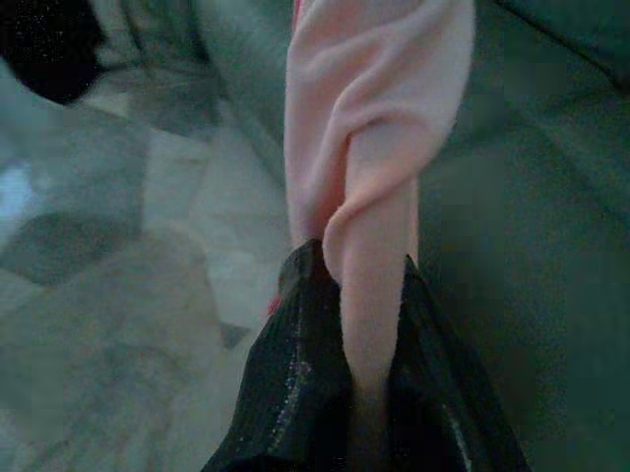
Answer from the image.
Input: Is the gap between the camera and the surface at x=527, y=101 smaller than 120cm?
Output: Yes
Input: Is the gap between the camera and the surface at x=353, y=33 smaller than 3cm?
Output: No
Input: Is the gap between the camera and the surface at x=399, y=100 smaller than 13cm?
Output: Yes
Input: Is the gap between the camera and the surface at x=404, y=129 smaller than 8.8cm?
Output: Yes
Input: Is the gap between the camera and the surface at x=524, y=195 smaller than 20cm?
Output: No
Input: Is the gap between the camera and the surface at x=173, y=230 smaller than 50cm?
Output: No
